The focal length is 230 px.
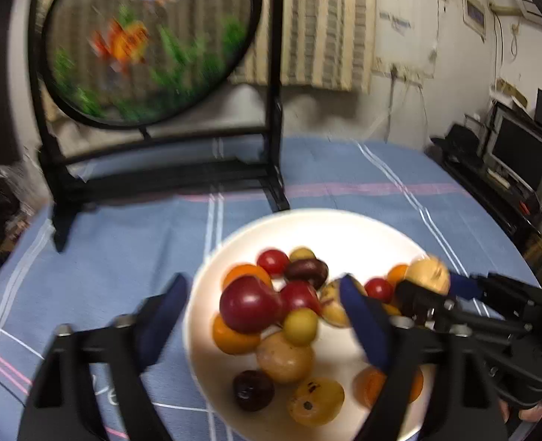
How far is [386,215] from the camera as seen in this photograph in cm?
30.0

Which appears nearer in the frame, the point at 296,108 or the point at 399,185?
the point at 399,185

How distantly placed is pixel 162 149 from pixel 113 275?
319 millimetres

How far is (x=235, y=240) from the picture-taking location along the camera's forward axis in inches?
8.99

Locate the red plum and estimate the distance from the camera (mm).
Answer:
(249,304), 137 mm

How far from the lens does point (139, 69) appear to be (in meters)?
0.195

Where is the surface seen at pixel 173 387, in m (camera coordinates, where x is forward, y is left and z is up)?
(0.136, 0.076, -0.136)

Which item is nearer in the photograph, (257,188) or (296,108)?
(257,188)

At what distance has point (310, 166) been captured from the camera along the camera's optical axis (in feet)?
1.302

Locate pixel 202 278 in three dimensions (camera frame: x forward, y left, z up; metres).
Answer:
(0.190, 0.060, -0.051)

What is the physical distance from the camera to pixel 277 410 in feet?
0.414

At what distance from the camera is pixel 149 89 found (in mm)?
216

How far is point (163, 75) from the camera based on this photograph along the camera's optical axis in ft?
0.690

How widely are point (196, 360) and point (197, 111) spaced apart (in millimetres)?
909

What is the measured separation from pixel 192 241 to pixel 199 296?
0.098 m

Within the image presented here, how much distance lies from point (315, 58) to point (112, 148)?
2.307ft

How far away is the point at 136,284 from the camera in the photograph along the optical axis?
0.665 feet

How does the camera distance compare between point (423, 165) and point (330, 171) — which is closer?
point (330, 171)
